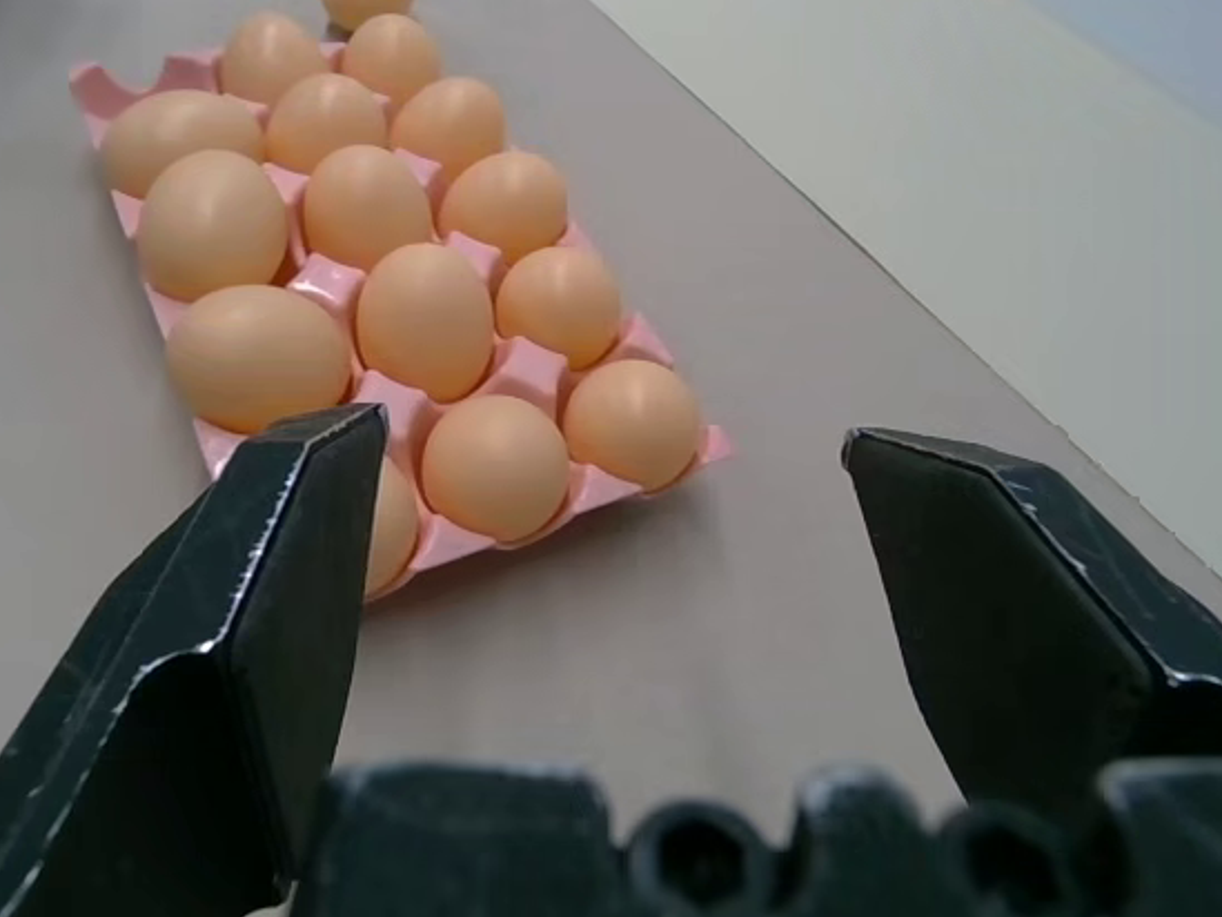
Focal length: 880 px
How wide is the egg near <493, 457>, for grasping purposes?
Looks like 3.9 cm.
